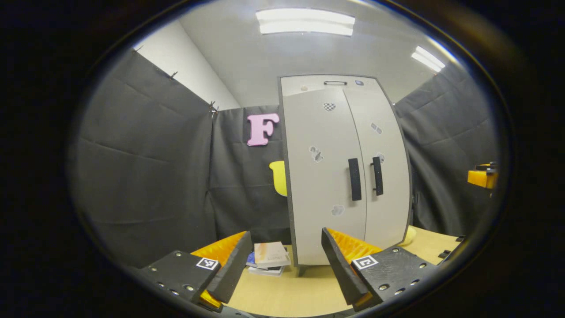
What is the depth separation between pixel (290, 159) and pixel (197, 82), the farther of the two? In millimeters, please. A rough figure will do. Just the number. 844
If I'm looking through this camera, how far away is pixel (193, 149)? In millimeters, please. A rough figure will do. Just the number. 943
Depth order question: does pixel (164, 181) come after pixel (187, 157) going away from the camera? No
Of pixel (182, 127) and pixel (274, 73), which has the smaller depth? pixel (182, 127)
